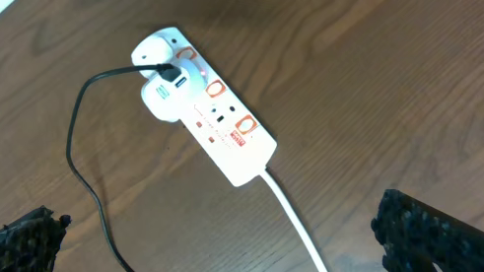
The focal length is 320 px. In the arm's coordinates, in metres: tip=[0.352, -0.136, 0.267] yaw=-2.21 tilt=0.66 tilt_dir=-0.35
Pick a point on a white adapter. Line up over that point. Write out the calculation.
White adapter: at (192, 98)
Spot straight below the gripper: (259, 193)
Error right in the image ≈ -0.066 m
Error up in the image ≈ 0.100 m
Image right, in the arm's axes = (cos(yaw), sin(yaw)) = (cos(-2.21), sin(-2.21)) = (-0.597, -0.803)
Image up, in the arm's axes = (-sin(yaw), cos(yaw)) = (0.803, -0.597)
Move = error right × image right + error up × image up = -0.066 × (-0.597, -0.803) + 0.100 × (0.803, -0.597) = (0.120, -0.007) m
Target = tip + move = (0.352, -0.136) + (0.120, -0.007) = (0.472, -0.143) m
Length of the move = √(0.120² + (-0.007)²) = 0.120 m
Already lined up (within 0.02 m)? 0.120 ≥ 0.02, so no
